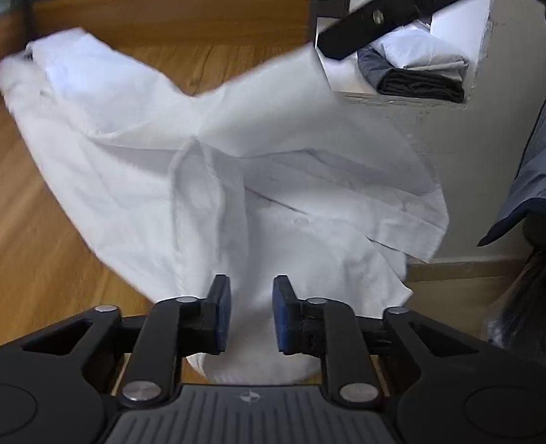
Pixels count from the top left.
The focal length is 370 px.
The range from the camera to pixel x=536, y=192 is 24 inches.
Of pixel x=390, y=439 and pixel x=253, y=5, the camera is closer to pixel x=390, y=439.
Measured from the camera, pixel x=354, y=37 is 8 inches away.
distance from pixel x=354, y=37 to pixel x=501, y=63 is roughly 33 inches
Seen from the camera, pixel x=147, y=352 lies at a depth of 3 inches.
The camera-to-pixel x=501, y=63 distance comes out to 30 inches.
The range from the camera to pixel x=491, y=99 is 32 inches.
